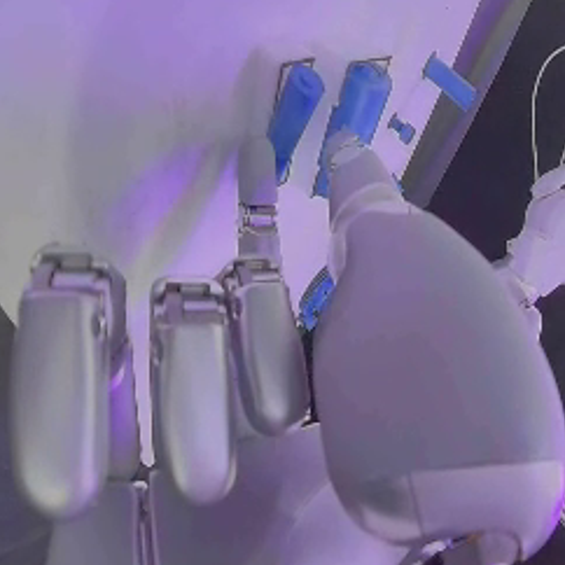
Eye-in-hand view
The camera sees the spot at x=351, y=17 at a depth of 12.6 cm.
Seen from the camera, the spot at x=82, y=145 lies at a depth of 8.1 cm.
When the spot at x=138, y=339 and the spot at x=183, y=227 are compared by distance to the camera, the closer is the spot at x=183, y=227.
distance from the spot at x=349, y=92 to the spot at x=82, y=145 is roughly 10.8 cm
With the spot at x=157, y=12 set to zero depth, the spot at x=349, y=92 sits at 5.5 cm.
The picture puts the spot at x=164, y=45 at a depth of 8.1 cm.
The direct distance between the spot at x=183, y=227 and the spot at x=138, y=339 works out to 6.1 cm.
